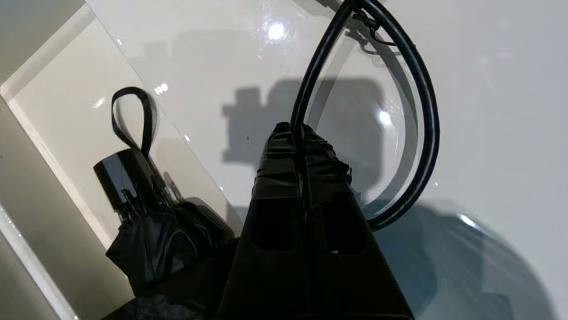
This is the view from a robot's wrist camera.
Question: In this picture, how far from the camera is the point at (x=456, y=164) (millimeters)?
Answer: 148 millimeters

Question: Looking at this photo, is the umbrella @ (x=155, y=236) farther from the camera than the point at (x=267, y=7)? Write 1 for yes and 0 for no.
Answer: 1

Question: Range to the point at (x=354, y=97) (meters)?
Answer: 0.15 meters

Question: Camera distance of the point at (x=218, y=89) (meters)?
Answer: 0.16 meters

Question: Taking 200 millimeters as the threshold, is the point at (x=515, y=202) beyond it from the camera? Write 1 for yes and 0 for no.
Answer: 0

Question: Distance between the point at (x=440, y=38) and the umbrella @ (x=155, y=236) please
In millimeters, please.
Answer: 200 millimeters

